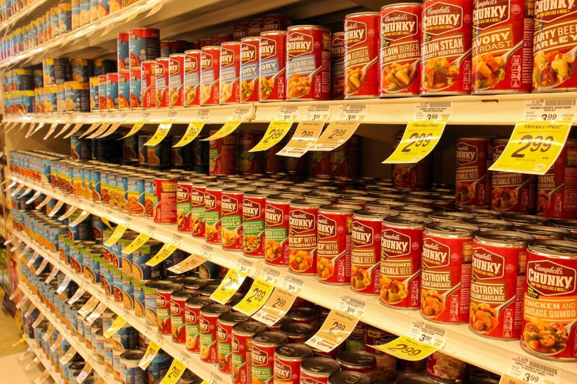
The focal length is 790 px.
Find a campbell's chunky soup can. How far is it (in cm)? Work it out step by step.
Location: (498, 283)
Endpoints: (494, 338), (501, 231)
Apparent size = √((501 - 494)² + (338 - 231)²) = 107 px
Real size ≈ 12.2 cm
Distance = focal length · real size / apparent size = 790 · 12.2 / 107 = 90.1 cm
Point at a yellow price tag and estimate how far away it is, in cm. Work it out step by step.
Location: (533, 147)
Endpoints: (490, 170), (570, 124)
Apparent size = √((570 - 490)² + (170 - 124)²) = 92 px
Real size ≈ 9.6 cm
Distance = focal length · real size / apparent size = 790 · 9.6 / 92 = 82.4 cm
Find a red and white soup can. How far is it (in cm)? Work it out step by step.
Location: (308, 63)
Endpoints: (308, 25), (308, 100)
Apparent size = 100 - 25 = 75 px
Real size ≈ 10.7 cm
Distance = focal length · real size / apparent size = 790 · 10.7 / 75 = 112.7 cm
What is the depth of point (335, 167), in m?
1.445
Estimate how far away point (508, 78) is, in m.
0.878
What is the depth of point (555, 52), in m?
0.834
